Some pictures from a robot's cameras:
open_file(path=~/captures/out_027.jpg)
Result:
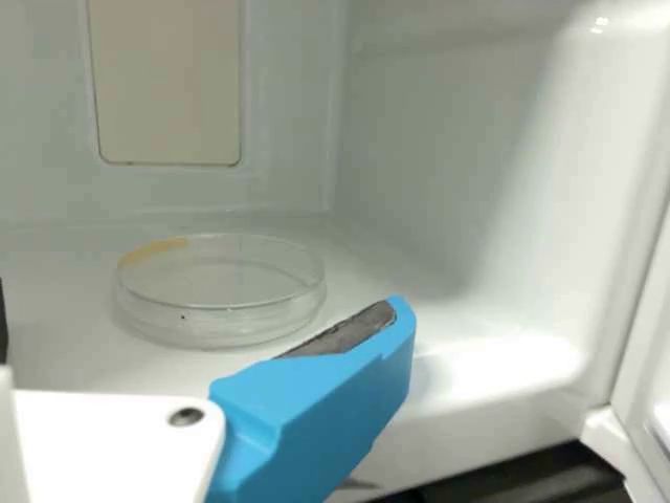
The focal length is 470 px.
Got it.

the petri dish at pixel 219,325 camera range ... 19 cm
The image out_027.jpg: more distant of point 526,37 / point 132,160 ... Point 132,160
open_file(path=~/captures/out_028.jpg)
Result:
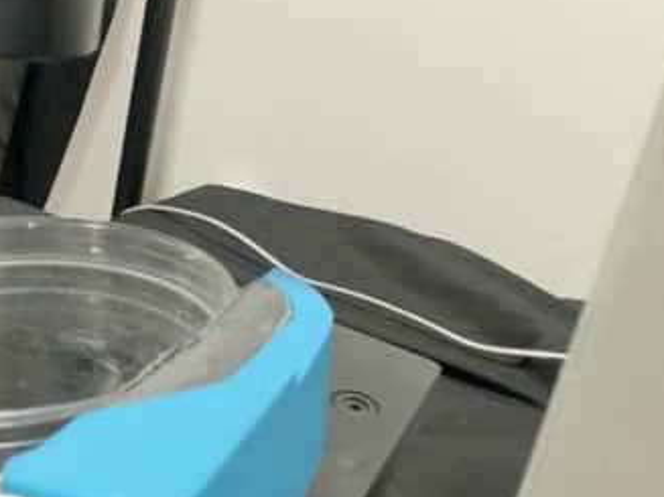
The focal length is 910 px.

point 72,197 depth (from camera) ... 117 cm
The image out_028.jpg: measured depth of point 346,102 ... 100 cm
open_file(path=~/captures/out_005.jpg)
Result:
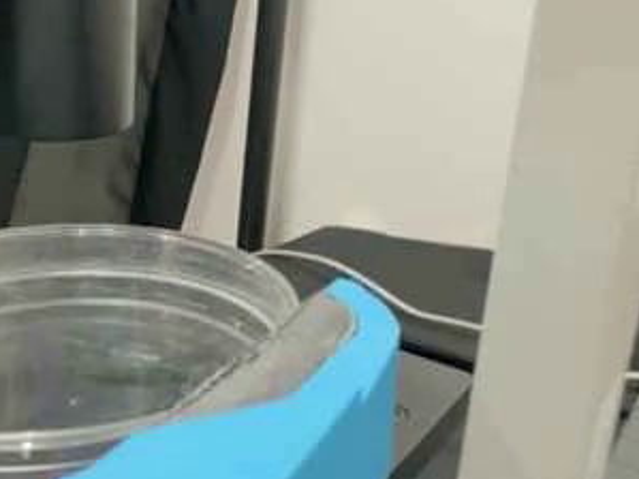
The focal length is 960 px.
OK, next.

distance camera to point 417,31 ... 102 cm
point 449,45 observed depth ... 101 cm
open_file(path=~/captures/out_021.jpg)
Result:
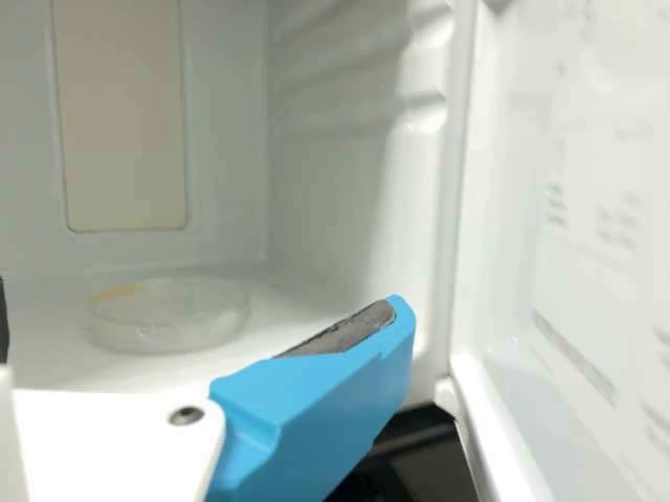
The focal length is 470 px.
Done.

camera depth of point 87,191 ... 42 cm
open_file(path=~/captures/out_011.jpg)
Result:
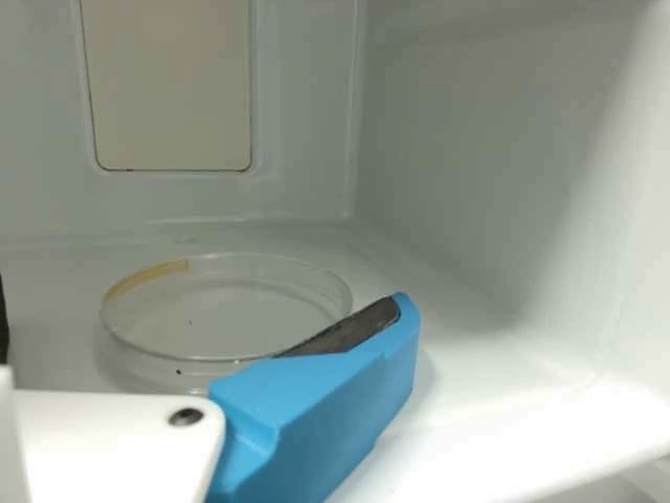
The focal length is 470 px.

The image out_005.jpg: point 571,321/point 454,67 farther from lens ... Point 454,67
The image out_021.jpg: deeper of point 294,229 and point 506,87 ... Point 294,229
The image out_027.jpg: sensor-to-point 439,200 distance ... 28 cm
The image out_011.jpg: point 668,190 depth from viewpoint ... 15 cm
